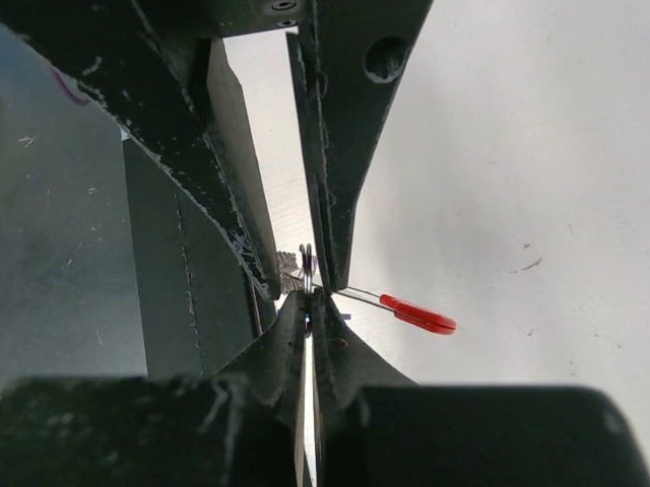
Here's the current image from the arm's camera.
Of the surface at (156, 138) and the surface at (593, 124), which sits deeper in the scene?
the surface at (593, 124)
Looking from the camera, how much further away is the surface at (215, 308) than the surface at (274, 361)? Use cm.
36.3 cm
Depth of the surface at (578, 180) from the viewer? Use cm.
36.6 cm
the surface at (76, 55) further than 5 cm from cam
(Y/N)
Y
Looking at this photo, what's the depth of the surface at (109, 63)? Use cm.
6.8 cm
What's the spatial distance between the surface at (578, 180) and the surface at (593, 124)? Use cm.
4.9 cm
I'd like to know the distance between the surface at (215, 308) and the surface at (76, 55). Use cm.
40.1 cm
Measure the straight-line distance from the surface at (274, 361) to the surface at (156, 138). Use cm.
4.9 cm
